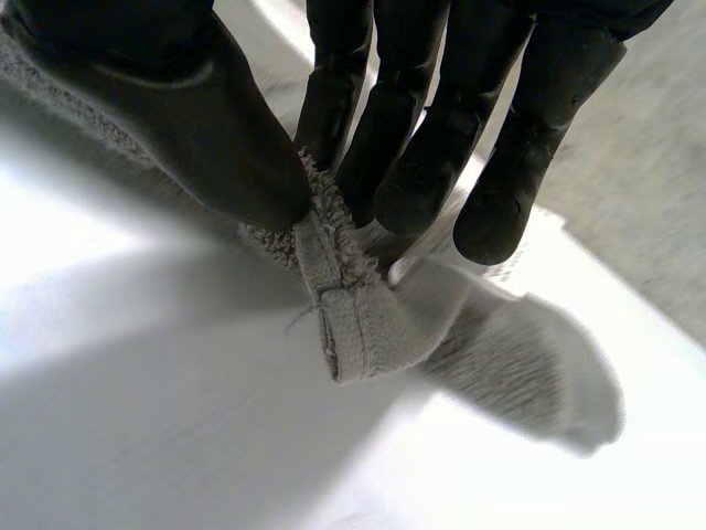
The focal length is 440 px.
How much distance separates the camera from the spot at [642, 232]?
0.527 metres

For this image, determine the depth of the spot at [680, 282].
0.516 metres

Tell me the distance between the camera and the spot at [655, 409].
0.380 metres

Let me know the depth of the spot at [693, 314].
0.515 metres

